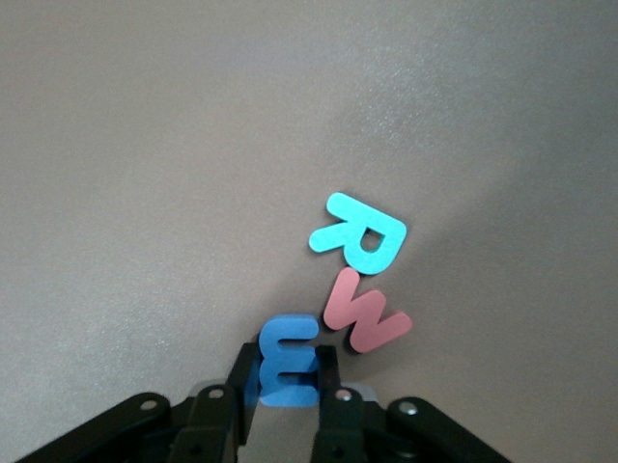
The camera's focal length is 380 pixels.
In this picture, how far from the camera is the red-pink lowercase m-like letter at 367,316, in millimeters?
149
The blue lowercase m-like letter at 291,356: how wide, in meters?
0.02
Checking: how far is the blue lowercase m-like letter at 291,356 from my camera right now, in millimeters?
151
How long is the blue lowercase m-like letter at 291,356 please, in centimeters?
4
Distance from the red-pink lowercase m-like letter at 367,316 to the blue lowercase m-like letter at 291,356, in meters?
0.03
